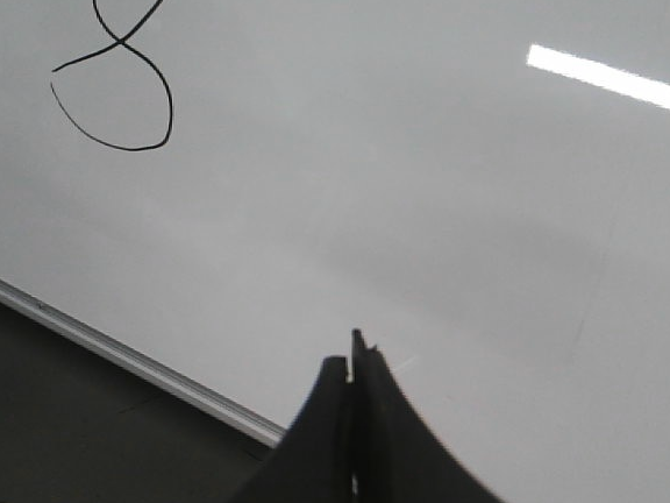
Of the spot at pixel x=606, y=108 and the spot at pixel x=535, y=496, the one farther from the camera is the spot at pixel x=535, y=496.
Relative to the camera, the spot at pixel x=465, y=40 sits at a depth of thirty centimetres.
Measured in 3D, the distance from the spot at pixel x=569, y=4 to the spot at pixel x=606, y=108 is five centimetres.
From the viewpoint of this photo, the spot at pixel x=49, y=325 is forty-five centimetres away.
